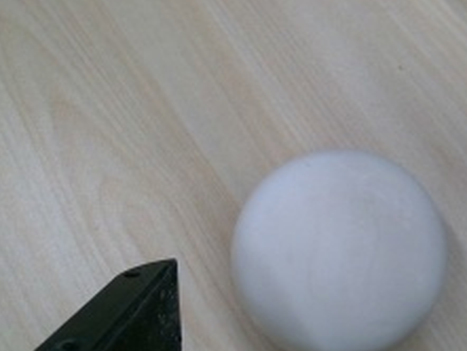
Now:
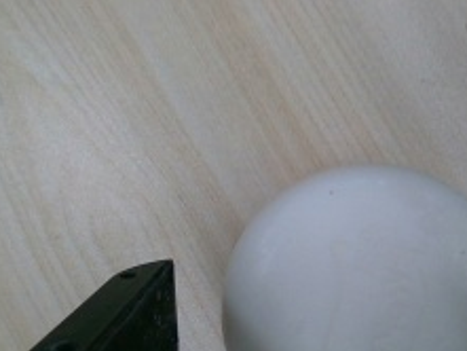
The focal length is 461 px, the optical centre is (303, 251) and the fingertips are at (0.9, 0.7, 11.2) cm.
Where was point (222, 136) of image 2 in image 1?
[220, 141]
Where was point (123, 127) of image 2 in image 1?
[148, 143]
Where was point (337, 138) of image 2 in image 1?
[308, 143]
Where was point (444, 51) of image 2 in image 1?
[385, 83]
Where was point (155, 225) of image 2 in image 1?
[173, 215]
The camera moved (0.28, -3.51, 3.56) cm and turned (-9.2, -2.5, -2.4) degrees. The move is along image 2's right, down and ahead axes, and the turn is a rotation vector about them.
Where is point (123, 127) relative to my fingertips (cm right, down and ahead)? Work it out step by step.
Same point in image 1: (148, 143)
Lens distortion: small
Without the rotation = (148, 143) rotated by (9.2, 2.5, 2.4) degrees = (169, 57)
Parallax in y = 57 - 127 = -70 px
Pixels from centre = 57 - 251 = -194 px
Depth = (focal length * move down - pixels from centre * move ahead) / parallax = (461 * (-3.51) - (-194) * 3.56) / (-70) = (-1618.11 - (-690.64)) / (-70) = -927.47 / (-70) = 13.2 cm
Right of the camera = (x - centre x) * depth / focal length = (123 - 303) * 13.2 / 461 = -5.2 cm
Down from the camera = (y - centre y) * depth / focal length = (127 - 251) * 13.2 / 461 = -3.6 cm
Offset = (right, down, depth) - fingertips = (-5.2, -3.6, 13.2) - (0.9, 0.7, 11.2) = (-6.1, -4.3, 2.0) cm
Is that point where the fingertips would close? no
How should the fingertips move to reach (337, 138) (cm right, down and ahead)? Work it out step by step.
Same point in image 1: (308, 143)
Lens distortion: small
Without the rotation = (308, 143) rotated by (9.2, 2.5, 2.4) degrees = (335, 62)
Parallax in y = 62 - 138 = -76 px
Pixels from centre = 62 - 251 = -189 px
Depth = (focal length * move down - pixels from centre * move ahead) / parallax = (461 * (-3.51) - (-189) * 3.56) / (-76) = (-1618.11 - (-672.84)) / (-76) = -945.27 / (-76) = 12.4 cm
Right of the camera = (x - centre x) * depth / focal length = (337 - 303) * 12.4 / 461 = 0.9 cm
Down from the camera = (y - centre y) * depth / focal length = (138 - 251) * 12.4 / 461 = -3.0 cm
Offset = (right, down, depth) - fingertips = (0.9, -3.0, 12.4) - (0.9, 0.7, 11.2) = (0.0, -3.7, 1.2) cm
Is that point where the fingertips would close? no
